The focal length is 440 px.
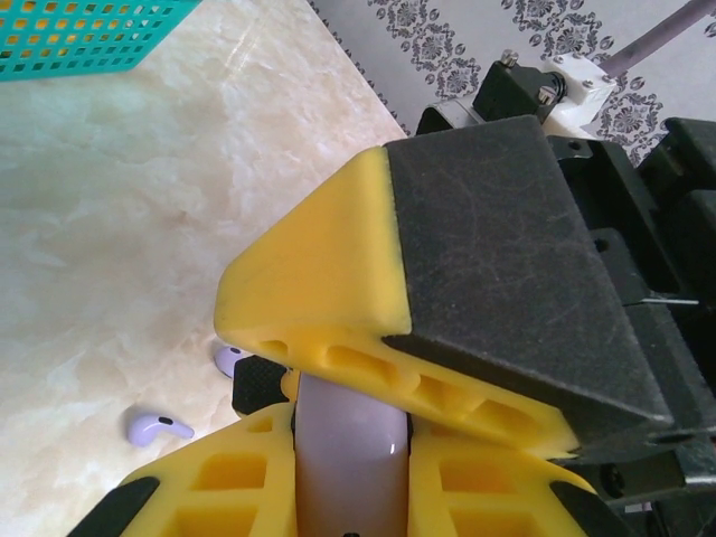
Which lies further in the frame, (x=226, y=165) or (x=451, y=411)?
(x=226, y=165)

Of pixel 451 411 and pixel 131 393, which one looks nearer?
pixel 451 411

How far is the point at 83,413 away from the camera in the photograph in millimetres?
209

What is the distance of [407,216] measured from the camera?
6.5cm

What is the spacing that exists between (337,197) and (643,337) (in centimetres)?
5.1

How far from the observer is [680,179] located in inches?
3.43

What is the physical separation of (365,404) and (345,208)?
1.22 inches

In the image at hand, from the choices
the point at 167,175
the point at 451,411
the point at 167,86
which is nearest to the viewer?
the point at 451,411

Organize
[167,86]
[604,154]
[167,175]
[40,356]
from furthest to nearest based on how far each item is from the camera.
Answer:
[167,86]
[167,175]
[40,356]
[604,154]

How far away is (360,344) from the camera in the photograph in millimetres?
60

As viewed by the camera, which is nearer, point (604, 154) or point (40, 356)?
point (604, 154)

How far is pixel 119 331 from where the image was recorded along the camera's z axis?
23.7 centimetres

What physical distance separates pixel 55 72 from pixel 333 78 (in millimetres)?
330

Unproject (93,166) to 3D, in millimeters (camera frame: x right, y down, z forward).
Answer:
(-162, -67, 274)

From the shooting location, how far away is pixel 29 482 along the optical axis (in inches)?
7.27

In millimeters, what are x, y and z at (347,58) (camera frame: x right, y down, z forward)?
(-4, -287, 589)

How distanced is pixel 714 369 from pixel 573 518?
50mm

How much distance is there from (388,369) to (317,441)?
1.7cm

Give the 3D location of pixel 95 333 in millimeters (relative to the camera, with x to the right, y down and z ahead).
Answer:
(-134, 32, 229)

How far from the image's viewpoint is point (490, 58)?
0.581m

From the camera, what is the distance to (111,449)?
0.209 metres

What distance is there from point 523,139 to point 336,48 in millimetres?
578

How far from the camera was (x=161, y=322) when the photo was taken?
0.255 m
